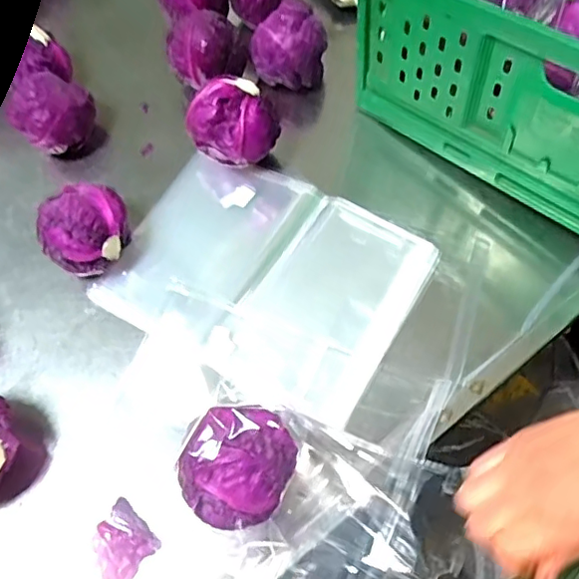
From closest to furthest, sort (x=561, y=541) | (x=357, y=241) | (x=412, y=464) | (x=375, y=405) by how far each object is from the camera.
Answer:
(x=561, y=541)
(x=412, y=464)
(x=375, y=405)
(x=357, y=241)

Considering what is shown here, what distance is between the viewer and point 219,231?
71.8 centimetres

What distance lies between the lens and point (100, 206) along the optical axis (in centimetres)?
64.1

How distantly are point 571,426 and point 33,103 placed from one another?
25.74 inches

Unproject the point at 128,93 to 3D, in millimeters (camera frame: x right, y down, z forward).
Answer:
(-222, -270, 800)

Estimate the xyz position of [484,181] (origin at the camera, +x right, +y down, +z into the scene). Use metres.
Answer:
(0.248, -0.137, 0.742)

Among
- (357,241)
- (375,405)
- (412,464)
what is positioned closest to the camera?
(412,464)

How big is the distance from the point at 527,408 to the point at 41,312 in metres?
1.144

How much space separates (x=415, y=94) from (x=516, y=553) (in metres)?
0.537

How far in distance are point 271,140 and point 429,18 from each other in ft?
0.713

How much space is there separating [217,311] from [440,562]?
334 mm

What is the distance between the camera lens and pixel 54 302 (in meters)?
0.674

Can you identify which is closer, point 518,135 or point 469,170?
point 518,135

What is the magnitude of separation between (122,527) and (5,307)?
0.292m

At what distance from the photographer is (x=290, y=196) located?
75.0 cm

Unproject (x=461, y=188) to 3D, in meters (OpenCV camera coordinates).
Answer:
(0.227, -0.133, 0.771)

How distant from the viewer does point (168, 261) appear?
0.706 m

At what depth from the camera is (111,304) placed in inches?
26.62

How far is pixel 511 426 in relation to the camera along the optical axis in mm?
1364

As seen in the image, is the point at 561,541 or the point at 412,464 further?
the point at 412,464

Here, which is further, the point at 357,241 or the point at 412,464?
the point at 357,241

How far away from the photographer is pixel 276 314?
0.660 m

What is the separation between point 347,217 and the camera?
70.5cm
